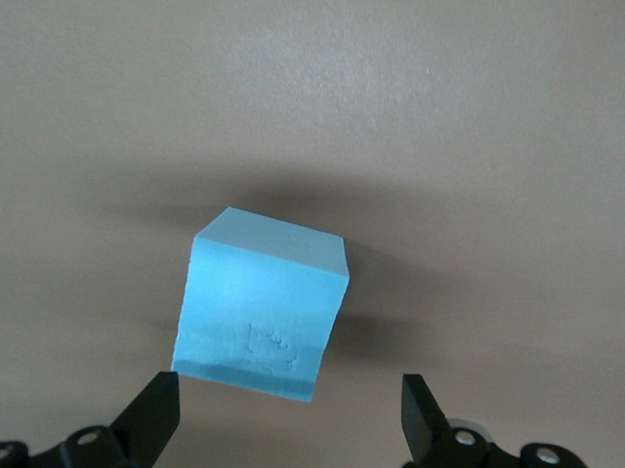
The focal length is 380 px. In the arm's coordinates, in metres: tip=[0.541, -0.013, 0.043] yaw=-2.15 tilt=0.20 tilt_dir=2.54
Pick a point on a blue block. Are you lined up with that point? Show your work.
Blue block: at (261, 313)
Going straight down, the gripper lands at: (291, 381)
Gap right in the picture: about -0.009 m
Gap up in the picture: about 0.038 m
Picture right, in the arm's axes = (cos(yaw), sin(yaw)) = (cos(-2.15), sin(-2.15)) = (-0.547, -0.837)
Picture up, in the arm's axes = (-sin(yaw), cos(yaw)) = (0.837, -0.547)
Move = gap right * picture right + gap up * picture up = -0.009 * (-0.547, -0.837) + 0.038 * (0.837, -0.547) = (0.037, -0.013) m
Target = tip + move = (0.541, -0.013) + (0.037, -0.013) = (0.578, -0.026) m
Length of the move = sqrt(0.037^2 + (-0.013)^2) = 0.039 m
Lined up (within 0.02 m)? 0.039 >= 0.02, so no
